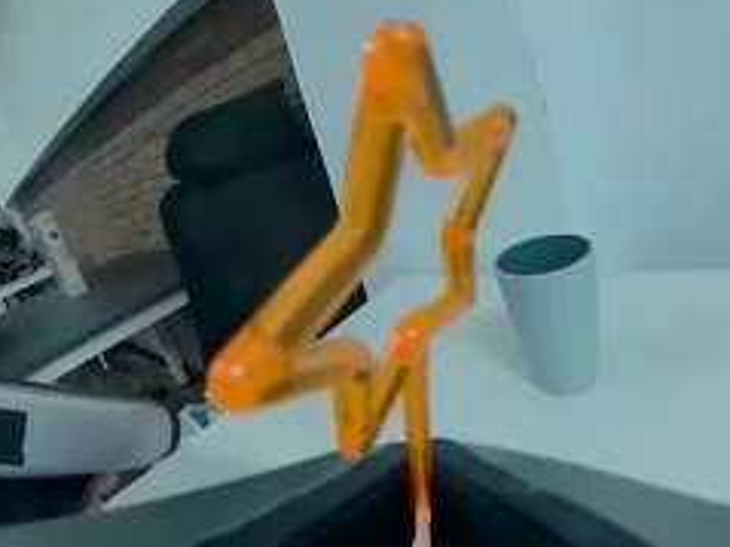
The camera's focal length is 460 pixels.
The range from the camera to the cup is 325 mm.
To fit around the cup, the fingers should spread 65 mm.
The actual length of the cup is close to 130 mm.
